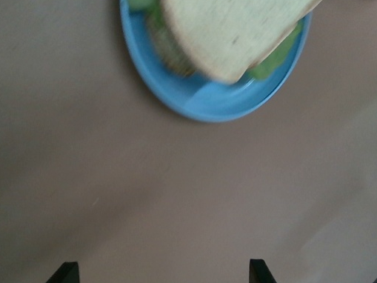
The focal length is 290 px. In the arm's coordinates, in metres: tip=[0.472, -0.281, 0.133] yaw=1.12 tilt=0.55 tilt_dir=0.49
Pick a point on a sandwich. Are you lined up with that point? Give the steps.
Sandwich: pixel (238, 18)
Going straight down, the gripper lands at: (109, 171)
Gap right in the image ≈ 0.104 m
Gap up in the image ≈ 0.135 m
Image right, in the arm's axes = (cos(yaw), sin(yaw)) = (cos(1.12), sin(1.12)) = (0.436, 0.900)
Image up, in the arm's axes = (-sin(yaw), cos(yaw)) = (-0.900, 0.436)
Move = gap right * image right + gap up * image up = 0.104 * (0.436, 0.900) + 0.135 * (-0.900, 0.436) = (-0.076, 0.152) m
New position = tip + move = (0.472, -0.281) + (-0.076, 0.152) = (0.396, -0.129) m
Distance to move = sqrt((-0.076)^2 + 0.152^2) = 0.170 m
Lined up (within 0.02 m)? 0.170 >= 0.02, so no
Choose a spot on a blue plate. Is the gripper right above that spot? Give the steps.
Blue plate: pixel (205, 100)
Going straight down, the gripper lands at: (109, 171)
Gap right in the image ≈ 0.103 m
Gap up in the image ≈ 0.061 m
Image right, in the arm's axes = (cos(yaw), sin(yaw)) = (cos(1.12), sin(1.12)) = (0.436, 0.900)
Image up, in the arm's axes = (-sin(yaw), cos(yaw)) = (-0.900, 0.436)
Move = gap right * image right + gap up * image up = 0.103 * (0.436, 0.900) + 0.061 * (-0.900, 0.436) = (-0.010, 0.119) m
New position = tip + move = (0.472, -0.281) + (-0.010, 0.119) = (0.462, -0.162) m
Distance to move = sqrt((-0.010)^2 + 0.119^2) = 0.119 m
Lined up (within 0.02 m)? 0.119 >= 0.02, so no
